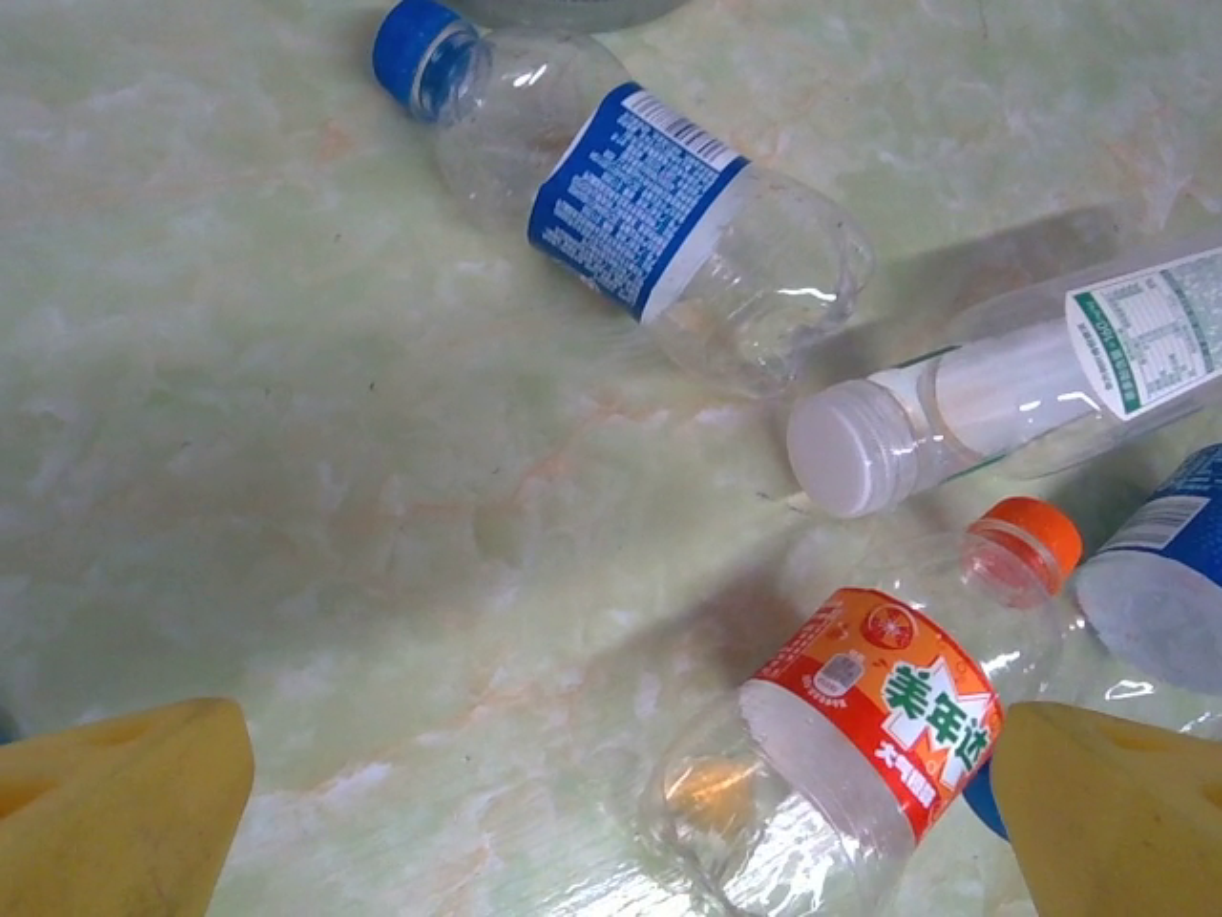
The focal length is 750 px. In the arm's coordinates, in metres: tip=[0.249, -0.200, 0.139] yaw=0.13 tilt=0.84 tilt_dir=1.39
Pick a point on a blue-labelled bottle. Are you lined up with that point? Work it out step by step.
Blue-labelled bottle: at (640, 191)
Going straight down, the gripper lands at: (477, 681)
Gap right in the image ≈ 0.026 m
Gap up in the image ≈ 0.123 m
Image right, in the arm's axes = (cos(yaw), sin(yaw)) = (cos(0.13), sin(0.13)) = (0.992, 0.130)
Image up, in the arm's axes = (-sin(yaw), cos(yaw)) = (-0.130, 0.992)
Move = gap right × image right + gap up × image up = 0.026 × (0.992, 0.130) + 0.123 × (-0.130, 0.992) = (0.010, 0.125) m
Goal = tip + move = (0.249, -0.200) + (0.010, 0.125) = (0.259, -0.075) m
Distance to move = √(0.010² + 0.125²) = 0.125 m
Lined up (within 0.02 m)? 0.125 ≥ 0.02, so no
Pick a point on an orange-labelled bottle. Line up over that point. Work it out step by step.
Orange-labelled bottle: at (869, 736)
Going straight down, the gripper lands at: (477, 681)
Gap right in the image ≈ 0.086 m
Gap up in the image ≈ -0.011 m
Image right, in the arm's axes = (cos(yaw), sin(yaw)) = (cos(0.13), sin(0.13)) = (0.992, 0.130)
Image up, in the arm's axes = (-sin(yaw), cos(yaw)) = (-0.130, 0.992)
Move = gap right × image right + gap up × image up = 0.086 × (0.992, 0.130) + (-0.011) × (-0.130, 0.992) = (0.087, 0.000) m
Goal = tip + move = (0.249, -0.200) + (0.087, 0.000) = (0.336, -0.200) m
Distance to move = √(0.087² + 0.000²) = 0.087 m
Lined up before the move (within 0.02 m)? 0.087 ≥ 0.02, so no
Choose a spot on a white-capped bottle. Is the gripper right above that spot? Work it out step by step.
White-capped bottle: at (993, 392)
Going straight down, the gripper lands at: (477, 681)
Gap right in the image ≈ 0.148 m
Gap up in the image ≈ 0.088 m
Image right, in the arm's axes = (cos(yaw), sin(yaw)) = (cos(0.13), sin(0.13)) = (0.992, 0.130)
Image up, in the arm's axes = (-sin(yaw), cos(yaw)) = (-0.130, 0.992)
Move = gap right × image right + gap up × image up = 0.148 × (0.992, 0.130) + 0.088 × (-0.130, 0.992) = (0.135, 0.107) m
Goal = tip + move = (0.249, -0.200) + (0.135, 0.107) = (0.384, -0.093) m
Distance to move = √(0.135² + 0.107²) = 0.172 m
Lined up (within 0.02 m)? 0.172 ≥ 0.02, so no
